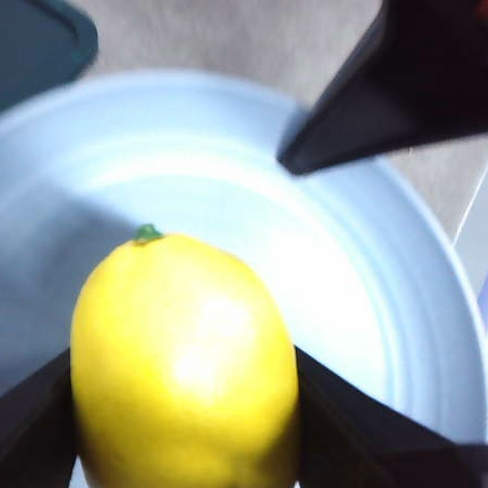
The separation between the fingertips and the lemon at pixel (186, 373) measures 3 cm.
